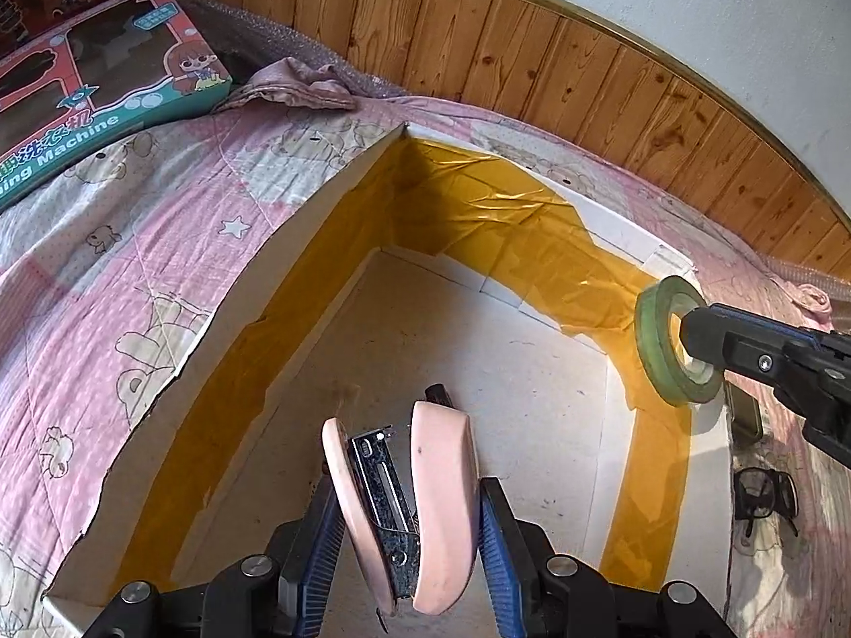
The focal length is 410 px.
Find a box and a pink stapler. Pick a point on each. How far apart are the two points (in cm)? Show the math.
Box: pixel (160, 75), depth ≈ 30.3 cm
Pink stapler: pixel (417, 554), depth ≈ 10.3 cm
Offset in the image plane ≈ 47.9 cm
Depth offset = 30.3 - 10.3 = 20.0 cm
Straight-line distance = sqrt(offset in the image plane^2 + depth offset^2) = sqrt(47.9^2 + 20.0^2) = 51.9 cm
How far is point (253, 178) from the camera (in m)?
0.36
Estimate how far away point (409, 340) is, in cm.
29.3
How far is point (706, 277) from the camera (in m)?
0.47
